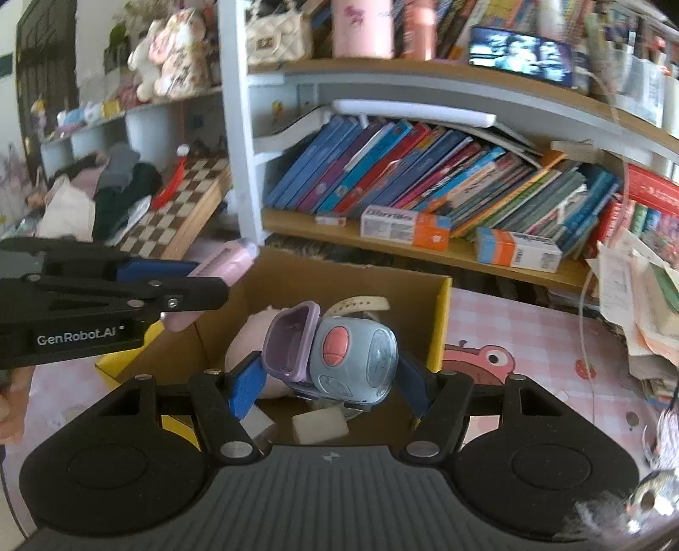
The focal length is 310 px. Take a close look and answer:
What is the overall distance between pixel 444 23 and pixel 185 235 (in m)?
0.56

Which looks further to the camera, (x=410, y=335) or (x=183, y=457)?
(x=410, y=335)

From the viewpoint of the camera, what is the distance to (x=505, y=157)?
16.64 inches

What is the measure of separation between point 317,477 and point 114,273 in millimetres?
170

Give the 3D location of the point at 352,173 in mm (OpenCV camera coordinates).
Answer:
(42, -190, 534)

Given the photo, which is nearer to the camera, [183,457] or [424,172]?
[183,457]

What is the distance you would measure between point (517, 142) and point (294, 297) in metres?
0.44

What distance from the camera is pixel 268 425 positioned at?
254mm

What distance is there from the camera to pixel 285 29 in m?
0.36

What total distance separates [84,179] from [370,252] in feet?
2.12

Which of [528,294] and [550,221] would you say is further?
[528,294]

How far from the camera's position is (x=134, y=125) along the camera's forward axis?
0.64 metres

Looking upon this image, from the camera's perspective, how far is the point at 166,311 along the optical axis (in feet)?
0.45

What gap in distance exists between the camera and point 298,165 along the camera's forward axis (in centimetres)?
56.8

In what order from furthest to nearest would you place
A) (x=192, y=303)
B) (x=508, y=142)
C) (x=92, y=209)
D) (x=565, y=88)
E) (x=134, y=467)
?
(x=92, y=209) → (x=508, y=142) → (x=565, y=88) → (x=192, y=303) → (x=134, y=467)

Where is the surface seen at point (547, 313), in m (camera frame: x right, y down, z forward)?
(0.341, 0.050, 0.407)

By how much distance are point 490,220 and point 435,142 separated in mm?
159

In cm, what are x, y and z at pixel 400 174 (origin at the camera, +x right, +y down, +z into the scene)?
(12.2, -18.1, 50.4)

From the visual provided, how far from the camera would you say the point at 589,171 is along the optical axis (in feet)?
1.26

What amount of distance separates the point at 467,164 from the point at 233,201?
18.15 inches

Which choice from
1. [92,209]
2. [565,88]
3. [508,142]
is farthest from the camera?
[92,209]

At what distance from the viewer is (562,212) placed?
1.367 feet

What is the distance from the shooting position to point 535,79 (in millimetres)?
286
